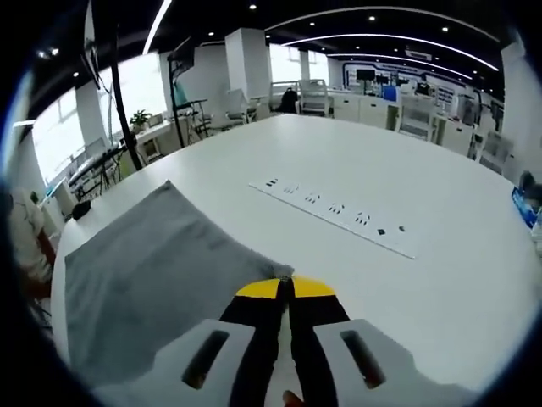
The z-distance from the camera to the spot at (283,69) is 4496 mm.
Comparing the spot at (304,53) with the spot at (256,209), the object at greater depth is the spot at (304,53).
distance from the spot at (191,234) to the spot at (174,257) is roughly 43 mm
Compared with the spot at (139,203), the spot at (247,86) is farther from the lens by 3312 mm.
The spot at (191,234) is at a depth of 222 mm.
